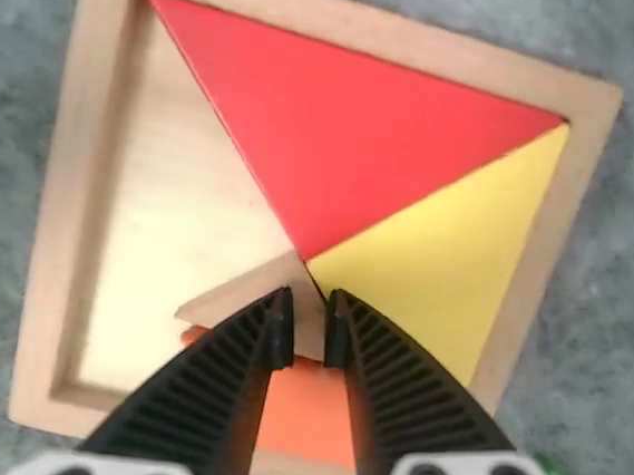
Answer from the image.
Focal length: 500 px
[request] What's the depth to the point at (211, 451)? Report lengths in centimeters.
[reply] 8 centimeters.
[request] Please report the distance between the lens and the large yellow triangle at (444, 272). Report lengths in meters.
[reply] 0.12 meters.
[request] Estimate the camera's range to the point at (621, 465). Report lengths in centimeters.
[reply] 14 centimeters.
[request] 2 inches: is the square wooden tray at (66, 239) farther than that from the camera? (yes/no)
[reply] Yes.
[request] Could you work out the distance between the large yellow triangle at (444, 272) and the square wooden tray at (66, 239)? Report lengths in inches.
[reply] 3 inches.
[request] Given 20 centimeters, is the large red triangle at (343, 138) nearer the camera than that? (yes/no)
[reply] Yes.
